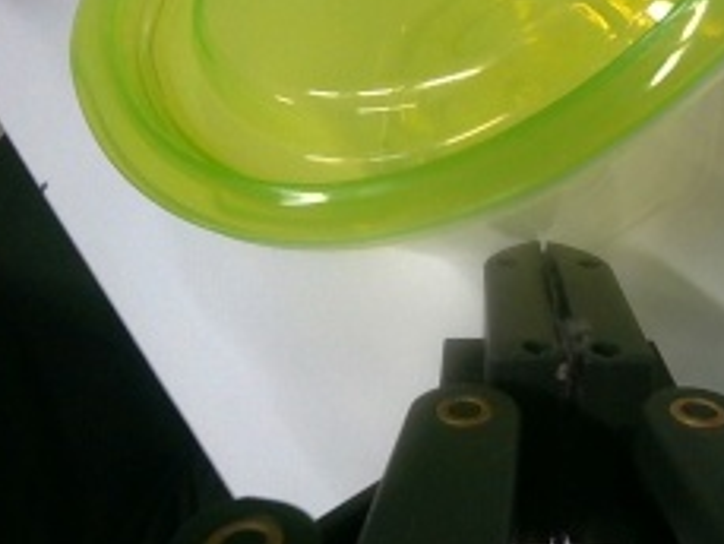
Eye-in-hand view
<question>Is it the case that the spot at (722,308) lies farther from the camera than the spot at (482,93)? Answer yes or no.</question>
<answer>no</answer>
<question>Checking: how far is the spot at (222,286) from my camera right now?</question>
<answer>16.9 cm</answer>
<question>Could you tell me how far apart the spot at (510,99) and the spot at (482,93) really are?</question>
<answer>0.8 cm</answer>
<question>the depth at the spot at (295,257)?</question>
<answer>16.0 cm</answer>
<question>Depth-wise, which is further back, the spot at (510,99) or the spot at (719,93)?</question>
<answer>the spot at (510,99)</answer>
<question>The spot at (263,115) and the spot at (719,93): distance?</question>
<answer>10.8 cm</answer>
